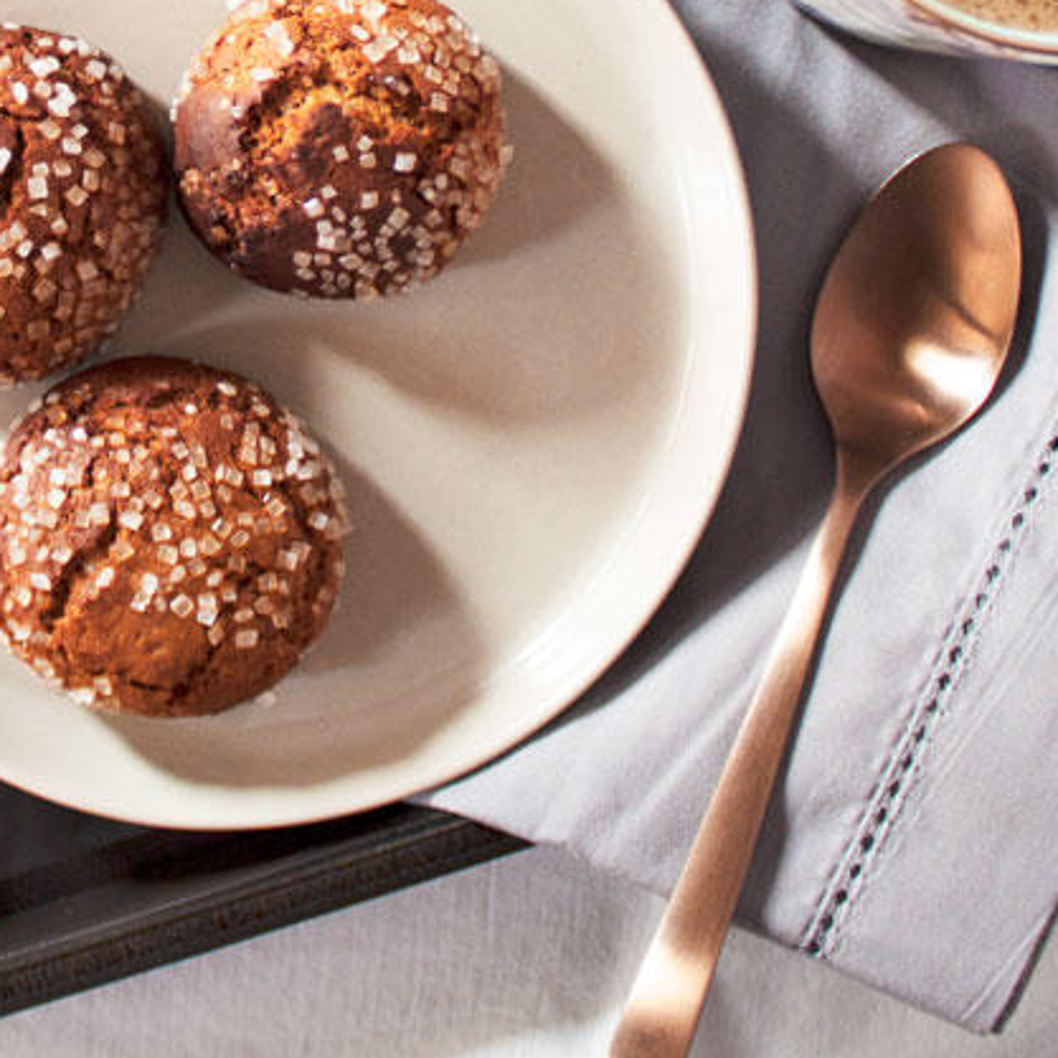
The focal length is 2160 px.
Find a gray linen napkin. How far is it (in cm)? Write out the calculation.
Position in the image: (965, 539)
Edges: (843, 965), (1056, 72)
Span in pixels = sqrt((1056 - 843)^2 + (965 - 72)^2) = 918 px
Real span ≈ 14.5 cm
Distance = focal length * real span / span in pixels = 2160 * 14.5 / 918 = 34.1 cm
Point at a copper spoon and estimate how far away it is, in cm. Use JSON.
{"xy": [879, 417], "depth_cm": 34.4}
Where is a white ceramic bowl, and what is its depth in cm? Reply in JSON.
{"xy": [409, 399], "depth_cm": 35.4}
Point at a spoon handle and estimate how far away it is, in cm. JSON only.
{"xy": [726, 833], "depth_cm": 34.2}
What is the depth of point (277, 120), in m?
0.32
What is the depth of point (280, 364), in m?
0.35
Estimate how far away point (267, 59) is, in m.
0.32
